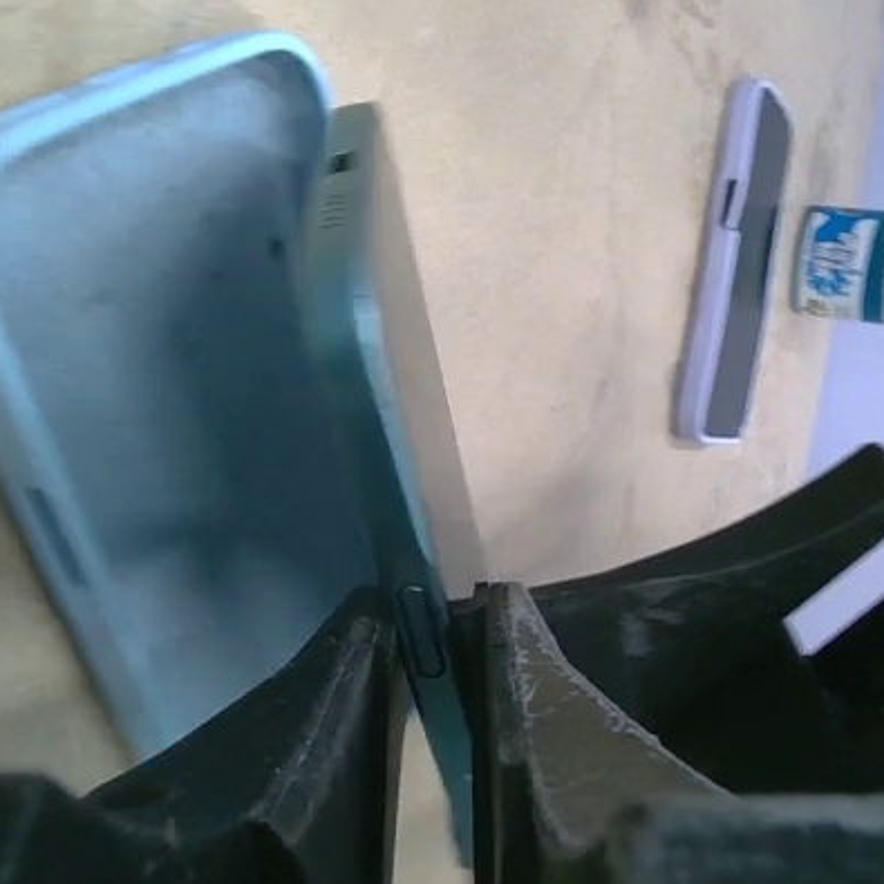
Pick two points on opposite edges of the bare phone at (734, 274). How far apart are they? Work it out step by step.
True span ≈ 14.9 cm
Opposite edges: (707, 441), (767, 81)
Apparent span = √((767 − 707)² + (441 − 81)²) = 365 px
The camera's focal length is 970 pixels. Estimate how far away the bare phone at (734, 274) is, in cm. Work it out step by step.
Depth = focal length × true span / apparent span = 970 × 14.9 / 365 = 39.6 cm
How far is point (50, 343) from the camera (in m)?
0.13
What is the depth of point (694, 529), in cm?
46.4
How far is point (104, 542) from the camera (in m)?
0.14
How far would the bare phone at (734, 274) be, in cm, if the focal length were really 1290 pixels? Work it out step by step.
Depth = focal length × true span / apparent span = 1290 × 14.9 / 365 = 52.7 cm
